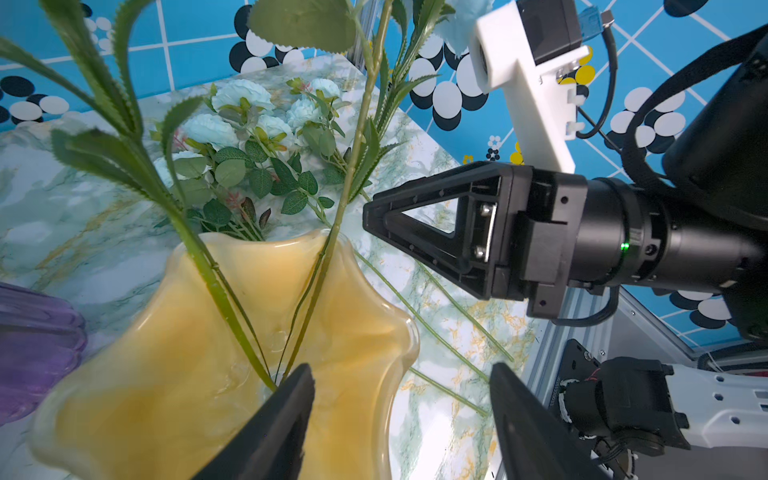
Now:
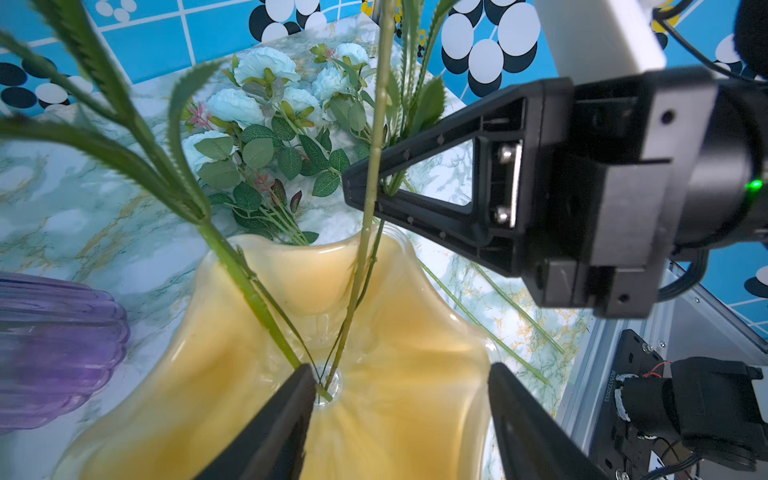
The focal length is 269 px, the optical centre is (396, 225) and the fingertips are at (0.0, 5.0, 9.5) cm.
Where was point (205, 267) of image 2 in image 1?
[174, 258]
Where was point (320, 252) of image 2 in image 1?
[276, 246]
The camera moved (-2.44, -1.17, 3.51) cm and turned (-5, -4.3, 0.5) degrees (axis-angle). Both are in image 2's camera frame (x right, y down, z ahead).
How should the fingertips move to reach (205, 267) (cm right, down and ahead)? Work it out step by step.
Match in image 1: (174, 258)
Lens distortion: small
With the camera's turn undone = (174, 258) rotated by (5, 4.3, -0.5) degrees = (208, 235)
Shift in y = 235 − 267 = -32 px
Pixels from centre = 235 − 225 = 10 px
Depth = (focal length × move down − pixels from centre × move ahead) / shift = (269 × (-1.17) − 10 × 3.51) / (-32) = (-314.73 − 35.1) / (-32) = -349.83 / (-32) = 10.9 cm
Right of the camera = (x − centre x) × depth / focal length = (205 − 396) × 10.9 / 269 = -7.7 cm
Down from the camera = (y − centre y) × depth / focal length = (267 − 225) × 10.9 / 269 = 1.7 cm
Offset = (right, down, depth) − fingertips = (-7.7, 1.7, 10.9) − (0.0, 5.0, 9.5) = (-7.7, -3.3, 1.4) cm
Between the fingers? no
